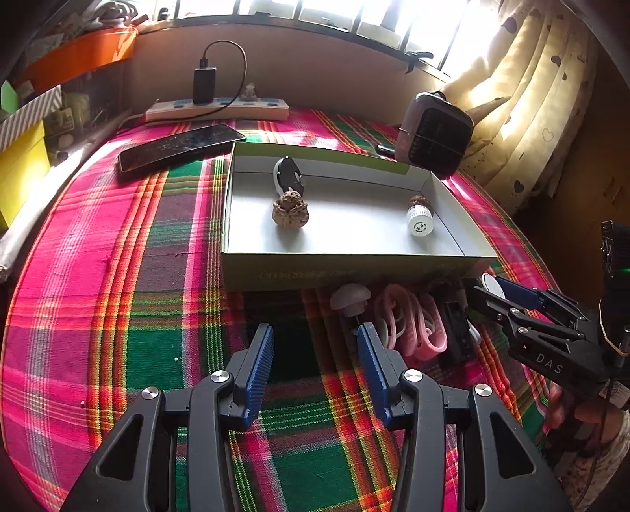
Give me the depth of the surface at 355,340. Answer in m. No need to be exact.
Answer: 0.15 metres
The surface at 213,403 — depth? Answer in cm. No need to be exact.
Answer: 6 centimetres
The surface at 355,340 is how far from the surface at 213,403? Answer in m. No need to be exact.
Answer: 0.10 metres
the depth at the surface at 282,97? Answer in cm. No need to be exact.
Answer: 46 centimetres
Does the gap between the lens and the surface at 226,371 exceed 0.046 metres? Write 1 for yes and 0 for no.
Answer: 1
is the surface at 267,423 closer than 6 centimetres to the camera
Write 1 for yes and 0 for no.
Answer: 0
